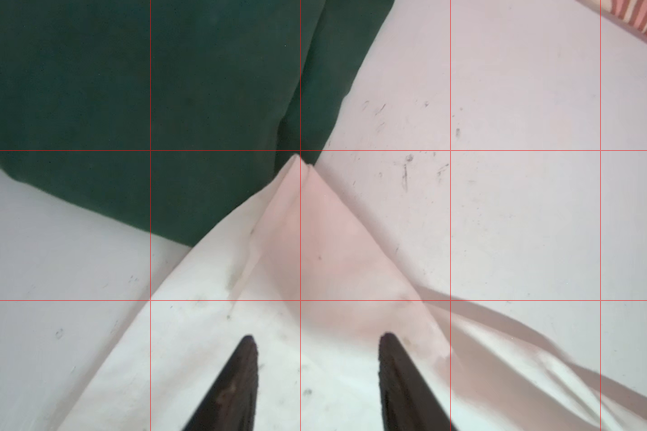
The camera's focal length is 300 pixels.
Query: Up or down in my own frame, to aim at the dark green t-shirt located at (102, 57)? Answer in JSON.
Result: {"value": "up"}
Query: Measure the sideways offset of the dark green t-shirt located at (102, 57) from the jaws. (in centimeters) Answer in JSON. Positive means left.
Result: {"left_cm": 9.4}
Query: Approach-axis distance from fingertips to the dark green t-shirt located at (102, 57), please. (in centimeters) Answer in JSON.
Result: {"value_cm": 8.7}
